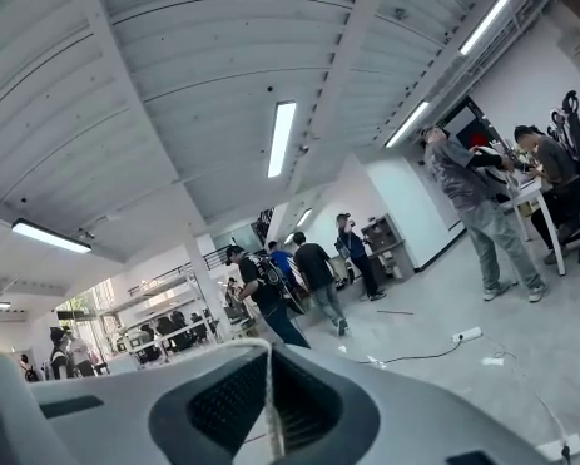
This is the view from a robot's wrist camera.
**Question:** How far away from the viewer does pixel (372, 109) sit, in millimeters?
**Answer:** Approximately 2887 mm.

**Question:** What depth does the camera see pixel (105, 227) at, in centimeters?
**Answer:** Approximately 212.3 cm.

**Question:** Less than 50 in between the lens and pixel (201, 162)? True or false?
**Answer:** False.

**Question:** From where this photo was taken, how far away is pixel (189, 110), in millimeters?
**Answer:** Approximately 1571 mm.

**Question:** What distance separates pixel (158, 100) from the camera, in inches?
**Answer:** Approximately 51.0 in.

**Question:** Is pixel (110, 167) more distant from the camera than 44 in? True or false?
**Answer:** True.

